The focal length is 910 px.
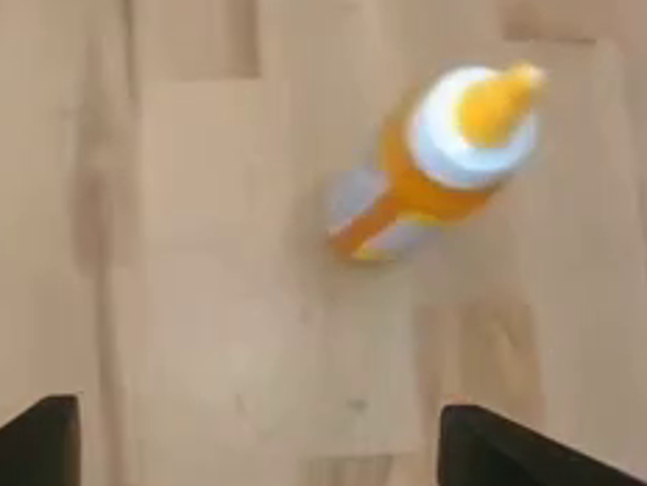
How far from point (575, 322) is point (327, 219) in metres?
0.092

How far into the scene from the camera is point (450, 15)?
337 mm

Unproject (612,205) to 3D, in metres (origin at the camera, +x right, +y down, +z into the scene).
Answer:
(0.099, -0.013, 0.336)

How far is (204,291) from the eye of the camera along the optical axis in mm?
294

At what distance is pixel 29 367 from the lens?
27.5cm

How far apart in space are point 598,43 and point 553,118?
0.115ft

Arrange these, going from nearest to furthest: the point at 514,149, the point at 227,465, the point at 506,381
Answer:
the point at 514,149 < the point at 227,465 < the point at 506,381

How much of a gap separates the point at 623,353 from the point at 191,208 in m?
0.155

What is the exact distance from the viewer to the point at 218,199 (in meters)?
0.302

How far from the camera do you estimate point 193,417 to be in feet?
0.933

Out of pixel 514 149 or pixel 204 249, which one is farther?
pixel 204 249

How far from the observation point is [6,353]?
27.4cm

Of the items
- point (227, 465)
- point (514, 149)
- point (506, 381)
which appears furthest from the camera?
point (506, 381)

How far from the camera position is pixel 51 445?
8.7 centimetres

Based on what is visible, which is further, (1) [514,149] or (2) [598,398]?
(2) [598,398]

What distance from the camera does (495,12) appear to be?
34.1cm

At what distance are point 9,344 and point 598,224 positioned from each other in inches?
8.07

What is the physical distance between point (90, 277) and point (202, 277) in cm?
3.6

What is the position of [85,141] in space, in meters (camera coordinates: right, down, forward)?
(-0.080, -0.034, 0.295)

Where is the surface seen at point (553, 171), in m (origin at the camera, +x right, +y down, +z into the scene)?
(0.078, -0.024, 0.333)

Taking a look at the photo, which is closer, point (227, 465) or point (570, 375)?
point (227, 465)

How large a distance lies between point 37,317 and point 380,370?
0.372ft

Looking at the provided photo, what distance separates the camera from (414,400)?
0.303m
